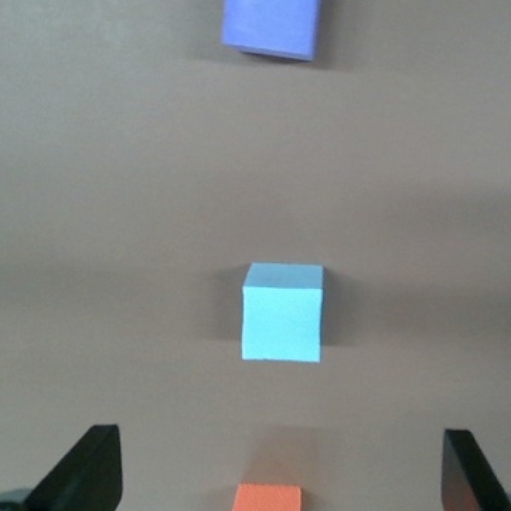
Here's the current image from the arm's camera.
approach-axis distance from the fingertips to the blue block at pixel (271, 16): 22.3 centimetres
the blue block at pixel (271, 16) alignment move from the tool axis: 2.2 centimetres to the left and 18.5 centimetres up
